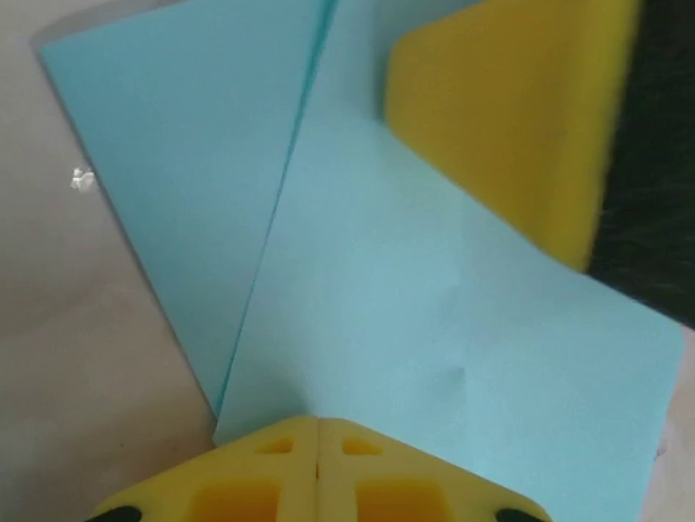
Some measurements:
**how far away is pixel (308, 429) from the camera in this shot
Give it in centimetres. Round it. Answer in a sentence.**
The camera is 9 cm from pixel (308, 429).

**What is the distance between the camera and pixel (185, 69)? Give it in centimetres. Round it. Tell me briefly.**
8 cm from the camera.

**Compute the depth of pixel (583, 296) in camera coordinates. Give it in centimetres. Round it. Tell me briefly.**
Approximately 13 cm.

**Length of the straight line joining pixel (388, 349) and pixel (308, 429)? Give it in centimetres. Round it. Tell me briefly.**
2 cm or so.

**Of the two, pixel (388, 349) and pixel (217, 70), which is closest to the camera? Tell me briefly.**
Pixel (217, 70), I think.

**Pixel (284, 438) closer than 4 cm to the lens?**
no

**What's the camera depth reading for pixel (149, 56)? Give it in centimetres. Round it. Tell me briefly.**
Close to 7 cm.

